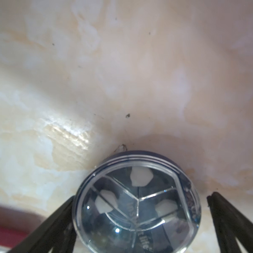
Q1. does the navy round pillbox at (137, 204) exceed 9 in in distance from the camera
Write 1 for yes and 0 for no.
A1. 0

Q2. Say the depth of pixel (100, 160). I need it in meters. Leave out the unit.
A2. 0.099

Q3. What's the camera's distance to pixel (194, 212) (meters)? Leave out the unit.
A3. 0.083

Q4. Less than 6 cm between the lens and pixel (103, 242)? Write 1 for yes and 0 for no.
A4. 0

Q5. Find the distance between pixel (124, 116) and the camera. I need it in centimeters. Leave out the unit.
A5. 9.0

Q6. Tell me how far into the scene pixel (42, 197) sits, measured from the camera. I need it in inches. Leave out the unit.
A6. 4.4

